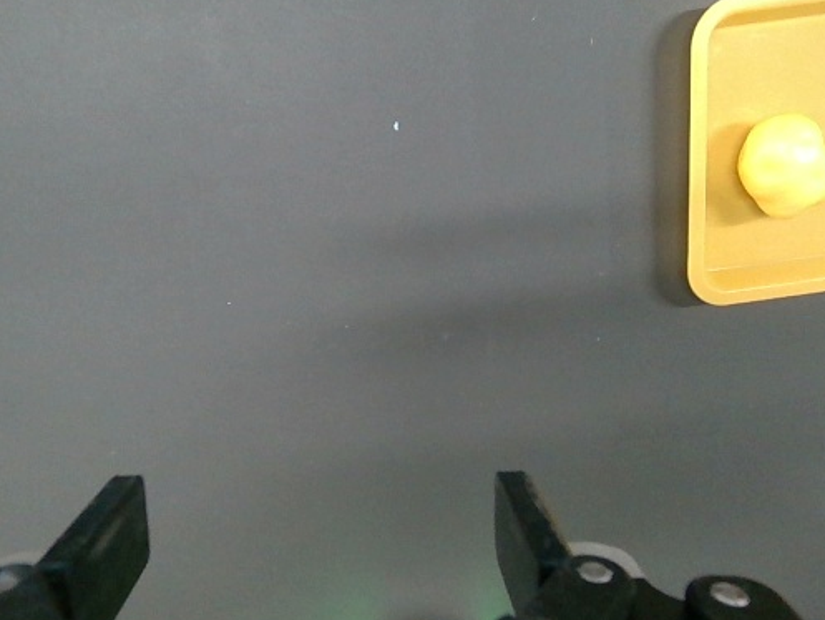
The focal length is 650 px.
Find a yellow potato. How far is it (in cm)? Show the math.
Position in the image: (784, 160)
Edges: (763, 120), (806, 207)
Size in pixels = sqrt((806 - 763)^2 + (207 - 120)^2) = 97 px
Actual size: about 8.1 cm
Distance = focal length * actual size / size in pixels = 650 * 8.1 / 97 = 54.3 cm
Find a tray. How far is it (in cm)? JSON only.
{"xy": [792, 49], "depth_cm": 54.4}
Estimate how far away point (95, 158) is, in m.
0.552
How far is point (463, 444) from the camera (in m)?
0.647
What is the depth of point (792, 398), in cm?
64.5
